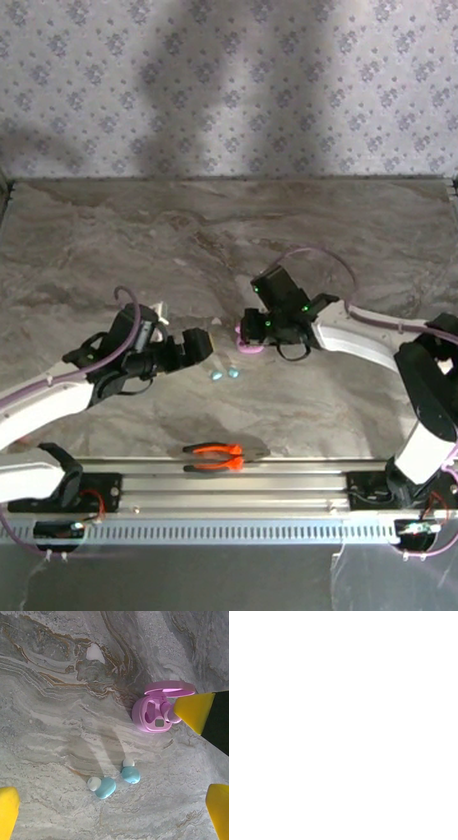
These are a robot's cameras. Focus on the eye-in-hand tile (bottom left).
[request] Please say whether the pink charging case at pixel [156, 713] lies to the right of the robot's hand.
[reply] Yep
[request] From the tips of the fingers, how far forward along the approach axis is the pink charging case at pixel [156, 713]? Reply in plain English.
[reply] 12.5 cm ahead.
